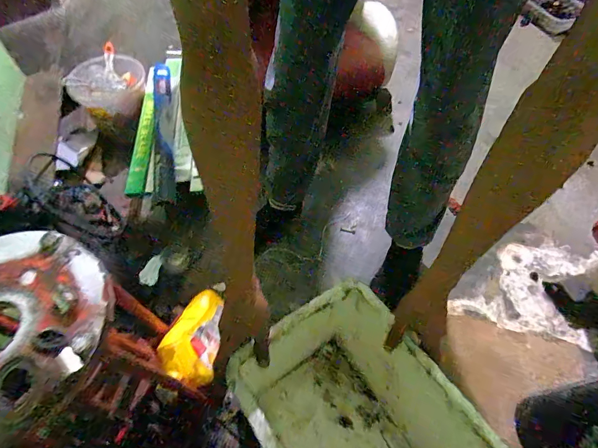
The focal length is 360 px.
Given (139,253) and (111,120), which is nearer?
(139,253)

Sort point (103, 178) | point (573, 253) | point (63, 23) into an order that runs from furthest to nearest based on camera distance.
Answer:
point (63, 23)
point (103, 178)
point (573, 253)

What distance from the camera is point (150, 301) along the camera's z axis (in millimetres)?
834

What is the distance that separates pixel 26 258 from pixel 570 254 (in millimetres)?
1053

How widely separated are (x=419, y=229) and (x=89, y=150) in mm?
928

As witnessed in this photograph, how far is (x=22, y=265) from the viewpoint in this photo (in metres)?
0.366

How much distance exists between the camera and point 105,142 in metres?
1.089

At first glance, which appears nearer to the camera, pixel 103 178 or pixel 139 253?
pixel 139 253

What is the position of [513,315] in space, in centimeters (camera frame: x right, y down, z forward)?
(48.0, 20.5, 81.1)

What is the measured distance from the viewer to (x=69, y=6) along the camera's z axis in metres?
1.528

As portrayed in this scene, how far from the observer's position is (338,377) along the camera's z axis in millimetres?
718

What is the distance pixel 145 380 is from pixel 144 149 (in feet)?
1.914

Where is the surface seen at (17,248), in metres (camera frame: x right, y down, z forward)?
(-0.293, 0.026, 0.378)

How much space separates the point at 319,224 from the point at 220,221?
0.256 m

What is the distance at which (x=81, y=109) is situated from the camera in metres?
1.044

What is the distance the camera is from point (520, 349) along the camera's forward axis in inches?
30.48

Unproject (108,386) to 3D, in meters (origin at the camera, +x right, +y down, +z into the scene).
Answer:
(-0.280, 0.239, 0.534)

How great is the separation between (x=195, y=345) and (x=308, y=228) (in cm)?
42.1

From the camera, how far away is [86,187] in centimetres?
99.8

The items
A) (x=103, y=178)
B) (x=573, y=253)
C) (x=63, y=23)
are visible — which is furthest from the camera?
(x=63, y=23)

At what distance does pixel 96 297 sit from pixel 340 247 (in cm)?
65.3

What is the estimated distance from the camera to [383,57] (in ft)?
3.455

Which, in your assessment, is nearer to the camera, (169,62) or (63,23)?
(169,62)
